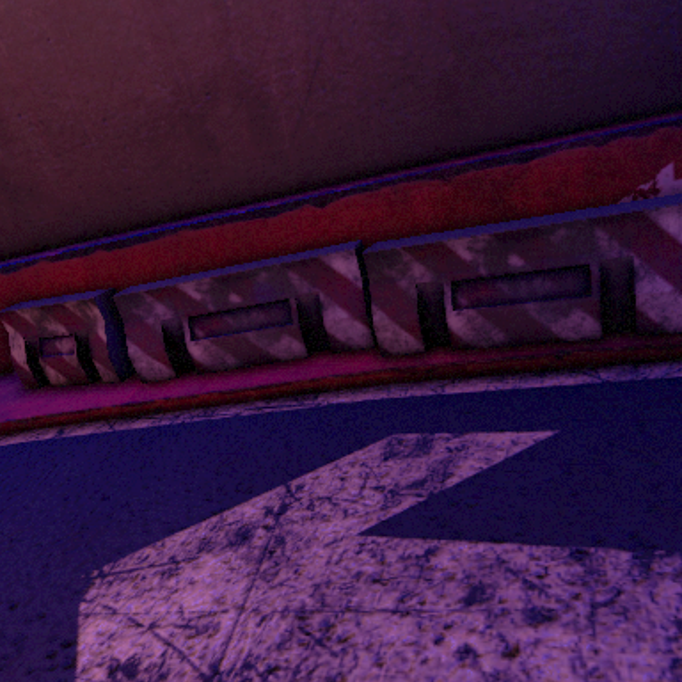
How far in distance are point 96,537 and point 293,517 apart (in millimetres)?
1382

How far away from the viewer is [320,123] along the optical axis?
20.6 ft

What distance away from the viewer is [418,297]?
4699 millimetres

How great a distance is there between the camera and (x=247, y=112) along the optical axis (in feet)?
21.1

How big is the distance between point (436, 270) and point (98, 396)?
3.64 metres

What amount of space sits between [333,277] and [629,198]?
274cm

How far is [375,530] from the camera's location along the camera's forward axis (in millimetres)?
3031

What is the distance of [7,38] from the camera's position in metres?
6.82

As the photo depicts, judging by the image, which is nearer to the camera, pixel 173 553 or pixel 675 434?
pixel 675 434

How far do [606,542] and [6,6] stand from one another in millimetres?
7648

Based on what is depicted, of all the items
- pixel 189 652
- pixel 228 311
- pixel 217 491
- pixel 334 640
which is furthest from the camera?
pixel 228 311

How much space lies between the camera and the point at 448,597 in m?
2.44

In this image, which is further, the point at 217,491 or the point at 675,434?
the point at 217,491

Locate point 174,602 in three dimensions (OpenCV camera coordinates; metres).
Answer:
(-0.86, 1.38, 2.95)

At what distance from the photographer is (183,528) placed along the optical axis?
11.7 ft

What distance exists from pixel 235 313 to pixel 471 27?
343cm

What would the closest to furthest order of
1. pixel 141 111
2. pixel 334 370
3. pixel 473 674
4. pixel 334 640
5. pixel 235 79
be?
pixel 473 674 → pixel 334 640 → pixel 334 370 → pixel 235 79 → pixel 141 111

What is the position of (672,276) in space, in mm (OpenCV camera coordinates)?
(2310, -440, 3803)

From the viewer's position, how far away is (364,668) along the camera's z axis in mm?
2226

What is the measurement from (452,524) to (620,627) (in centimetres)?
100

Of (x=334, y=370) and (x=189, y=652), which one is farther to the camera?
(x=334, y=370)

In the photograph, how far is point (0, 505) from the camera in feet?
15.0

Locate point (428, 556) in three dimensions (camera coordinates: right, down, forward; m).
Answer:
(0.45, 1.09, 2.72)
